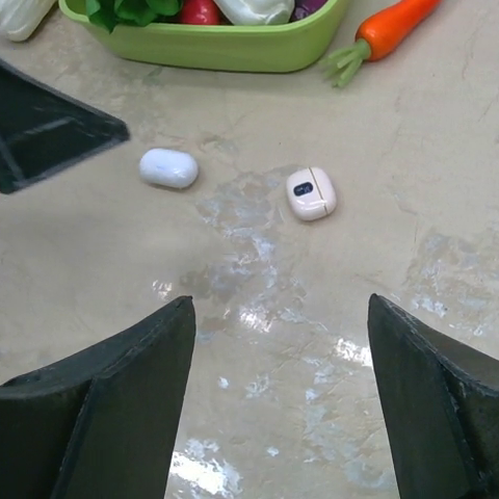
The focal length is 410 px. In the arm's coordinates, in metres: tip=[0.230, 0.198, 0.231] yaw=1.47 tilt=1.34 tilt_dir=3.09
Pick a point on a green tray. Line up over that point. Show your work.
Green tray: at (288, 47)
Spot straight below the gripper: (333, 390)
Gap right in the image ≈ -0.023 m
Gap up in the image ≈ 0.337 m
Image right, in the arm's axes = (cos(yaw), sin(yaw)) = (cos(1.47), sin(1.47)) = (0.101, 0.995)
Image up, in the arm's axes = (-sin(yaw), cos(yaw)) = (-0.995, 0.101)
Move = gap right × image right + gap up × image up = -0.023 × (0.101, 0.995) + 0.337 × (-0.995, 0.101) = (-0.338, 0.011) m
New position = tip + move = (0.230, 0.198) + (-0.338, 0.011) = (-0.108, 0.209) m
Length of the move = √((-0.338)² + 0.011²) = 0.338 m
Lined up before the move (within 0.02 m)? 0.338 ≥ 0.02, so no
